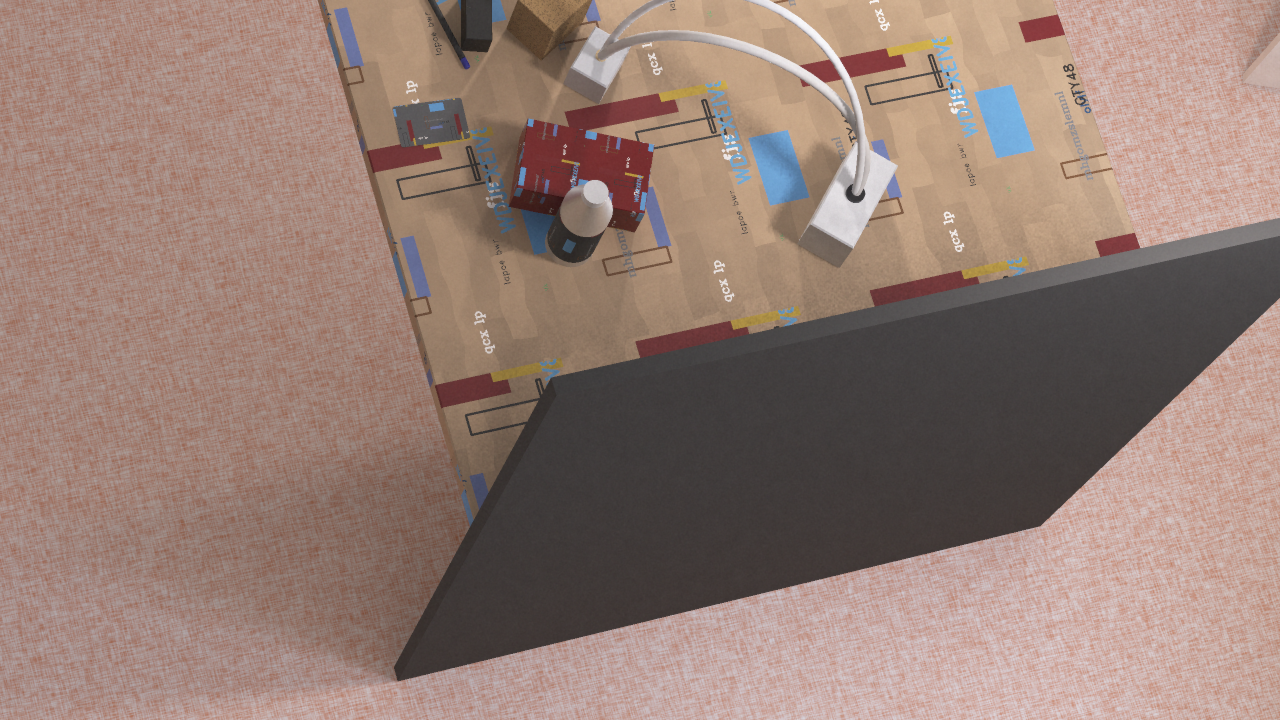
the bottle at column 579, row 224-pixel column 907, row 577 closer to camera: the bottle at column 579, row 224
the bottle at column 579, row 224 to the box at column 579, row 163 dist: 0.12 metres
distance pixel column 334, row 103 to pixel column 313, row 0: 0.16 metres
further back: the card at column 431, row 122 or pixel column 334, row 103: pixel column 334, row 103
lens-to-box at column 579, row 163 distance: 4.26 metres
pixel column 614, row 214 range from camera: 4.27 metres
